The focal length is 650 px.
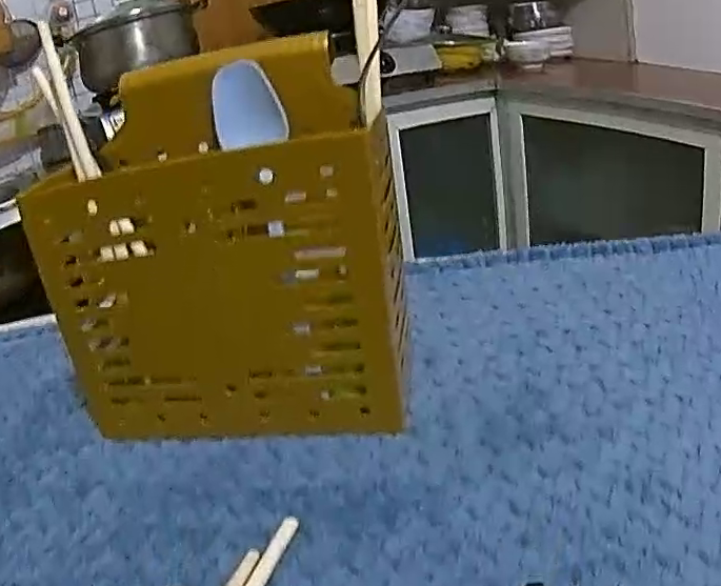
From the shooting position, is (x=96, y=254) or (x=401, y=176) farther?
(x=401, y=176)

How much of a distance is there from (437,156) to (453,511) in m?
1.187

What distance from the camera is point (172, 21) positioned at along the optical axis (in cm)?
115.7

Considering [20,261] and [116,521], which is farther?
[20,261]

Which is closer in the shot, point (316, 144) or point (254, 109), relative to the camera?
point (316, 144)

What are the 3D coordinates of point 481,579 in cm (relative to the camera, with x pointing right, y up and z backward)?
(4.0, -9.2, -19.4)

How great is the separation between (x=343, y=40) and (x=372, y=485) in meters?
1.273

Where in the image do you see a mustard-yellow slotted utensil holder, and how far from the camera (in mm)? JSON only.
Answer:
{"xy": [235, 283], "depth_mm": 255}

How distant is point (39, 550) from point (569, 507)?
0.705ft

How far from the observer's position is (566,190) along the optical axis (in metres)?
1.319

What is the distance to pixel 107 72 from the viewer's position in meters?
1.153

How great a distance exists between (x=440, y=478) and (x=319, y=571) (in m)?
0.063

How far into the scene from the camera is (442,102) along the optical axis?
1308 millimetres

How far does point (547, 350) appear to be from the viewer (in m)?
0.322

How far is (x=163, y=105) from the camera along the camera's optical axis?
0.302 m

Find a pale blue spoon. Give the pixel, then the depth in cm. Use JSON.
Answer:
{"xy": [247, 104], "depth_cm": 29.2}

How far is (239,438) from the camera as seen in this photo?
0.943ft

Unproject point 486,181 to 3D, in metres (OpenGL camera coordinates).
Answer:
(0.281, 0.258, -1.435)

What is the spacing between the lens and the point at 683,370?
0.949 ft

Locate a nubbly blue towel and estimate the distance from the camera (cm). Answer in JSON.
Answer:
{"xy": [719, 472], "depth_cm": 22.2}
